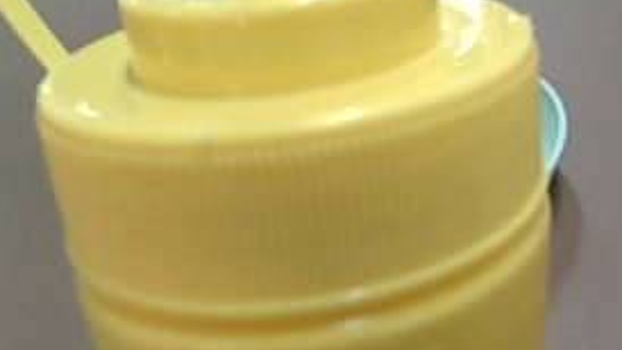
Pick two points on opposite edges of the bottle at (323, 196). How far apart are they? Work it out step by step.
True span ≈ 4.7 cm
Endpoints: (57, 196), (545, 196)
Span in the image = 545 − 57 = 488 px
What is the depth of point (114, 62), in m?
0.085
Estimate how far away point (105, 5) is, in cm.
67.9
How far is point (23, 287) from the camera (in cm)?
36.4
